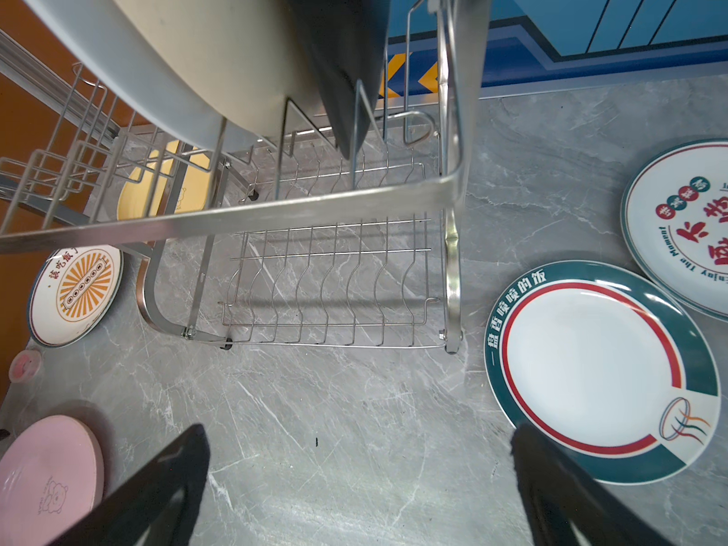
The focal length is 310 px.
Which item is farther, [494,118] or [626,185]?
[494,118]

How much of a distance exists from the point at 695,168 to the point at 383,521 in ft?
1.676

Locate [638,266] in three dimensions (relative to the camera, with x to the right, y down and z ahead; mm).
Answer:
(307, -7, 348)

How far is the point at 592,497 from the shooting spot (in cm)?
6.6

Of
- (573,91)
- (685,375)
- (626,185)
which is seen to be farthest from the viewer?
(573,91)

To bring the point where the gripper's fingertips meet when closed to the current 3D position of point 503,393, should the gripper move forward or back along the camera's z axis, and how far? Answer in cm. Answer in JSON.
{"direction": "forward", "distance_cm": 23.1}

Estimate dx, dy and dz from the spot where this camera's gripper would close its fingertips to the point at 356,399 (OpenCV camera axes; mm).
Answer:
(-7, 96, 282)

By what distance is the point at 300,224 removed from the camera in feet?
0.270

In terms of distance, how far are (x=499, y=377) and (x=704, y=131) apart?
0.382m

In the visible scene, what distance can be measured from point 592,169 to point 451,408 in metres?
0.333

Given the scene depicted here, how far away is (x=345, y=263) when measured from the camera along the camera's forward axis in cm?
43.4

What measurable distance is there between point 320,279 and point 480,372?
234 millimetres

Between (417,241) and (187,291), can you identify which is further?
(187,291)

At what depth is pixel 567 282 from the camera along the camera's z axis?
13.68 inches

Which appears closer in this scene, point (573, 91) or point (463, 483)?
point (463, 483)

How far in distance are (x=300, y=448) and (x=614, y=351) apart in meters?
0.364

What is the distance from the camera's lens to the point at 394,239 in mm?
428

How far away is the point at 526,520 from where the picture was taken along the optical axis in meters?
0.308

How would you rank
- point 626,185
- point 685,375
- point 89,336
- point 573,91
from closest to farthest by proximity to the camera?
point 685,375, point 626,185, point 573,91, point 89,336

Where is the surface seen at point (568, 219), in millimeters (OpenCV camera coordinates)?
(254, -63, 382)

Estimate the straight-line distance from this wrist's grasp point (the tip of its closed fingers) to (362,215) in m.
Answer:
0.064

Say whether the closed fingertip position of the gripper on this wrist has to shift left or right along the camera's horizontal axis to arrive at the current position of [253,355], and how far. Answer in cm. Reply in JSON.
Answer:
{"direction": "left", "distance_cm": 15.2}

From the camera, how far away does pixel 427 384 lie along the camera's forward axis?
1.193ft

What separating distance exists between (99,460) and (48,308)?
0.286m

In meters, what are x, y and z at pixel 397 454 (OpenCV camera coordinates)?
(0.037, 0.190, 0.350)

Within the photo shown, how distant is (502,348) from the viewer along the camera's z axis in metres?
0.344

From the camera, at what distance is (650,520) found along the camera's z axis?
0.943 ft
